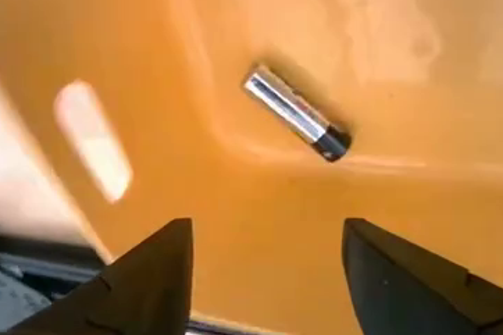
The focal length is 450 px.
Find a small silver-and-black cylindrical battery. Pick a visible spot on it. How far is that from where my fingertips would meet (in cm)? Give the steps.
Where the fingertips would meet: at (274, 243), depth ≈ 11.0 cm
Small silver-and-black cylindrical battery: at (267, 88), depth ≈ 17.2 cm
Ahead = object depth - fingertip depth = 17.2 - 11.0 = 6.2 cm
Right of the fingertips ≈ 0.3 cm
Down from the fingertips ≈ -4.8 cm
Distance = √(ahead² + right² + down²) = √(6.2² + 0.3² + (-4.8)²) = 7.8 cm
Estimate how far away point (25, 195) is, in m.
0.308
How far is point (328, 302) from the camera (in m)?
0.162
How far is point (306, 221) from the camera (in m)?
0.190
